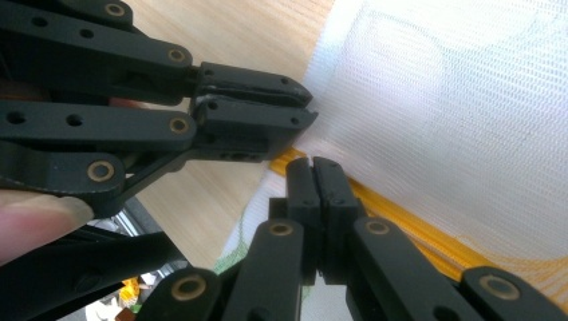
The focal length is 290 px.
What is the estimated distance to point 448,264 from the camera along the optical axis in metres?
0.086

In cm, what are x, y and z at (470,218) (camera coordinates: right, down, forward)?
(6.1, 1.9, 9.4)

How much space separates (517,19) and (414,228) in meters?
0.071

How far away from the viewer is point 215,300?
0.050m

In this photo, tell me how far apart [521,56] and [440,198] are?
1.90 inches

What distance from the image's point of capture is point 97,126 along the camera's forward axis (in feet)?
0.233

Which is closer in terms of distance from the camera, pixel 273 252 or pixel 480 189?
pixel 273 252

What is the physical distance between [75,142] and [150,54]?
0.037m

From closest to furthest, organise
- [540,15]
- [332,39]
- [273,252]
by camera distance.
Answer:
[273,252]
[540,15]
[332,39]

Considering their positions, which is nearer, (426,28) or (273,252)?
(273,252)

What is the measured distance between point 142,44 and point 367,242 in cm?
8.5

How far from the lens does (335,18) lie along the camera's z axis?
112 mm

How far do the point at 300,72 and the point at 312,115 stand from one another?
0.080 feet

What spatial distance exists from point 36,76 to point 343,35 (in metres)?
0.101

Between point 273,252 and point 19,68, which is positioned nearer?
point 273,252

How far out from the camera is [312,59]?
0.117 metres

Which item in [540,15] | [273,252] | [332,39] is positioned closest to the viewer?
[273,252]

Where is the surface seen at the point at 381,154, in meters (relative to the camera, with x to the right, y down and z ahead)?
(0.036, -0.002, 0.107)

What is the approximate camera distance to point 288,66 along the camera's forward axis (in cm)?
12.5

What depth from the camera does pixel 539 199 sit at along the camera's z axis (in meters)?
0.084

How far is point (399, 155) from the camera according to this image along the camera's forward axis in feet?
0.340

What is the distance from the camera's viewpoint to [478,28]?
8.9 centimetres

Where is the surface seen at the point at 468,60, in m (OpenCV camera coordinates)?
(0.058, -0.031, 0.091)
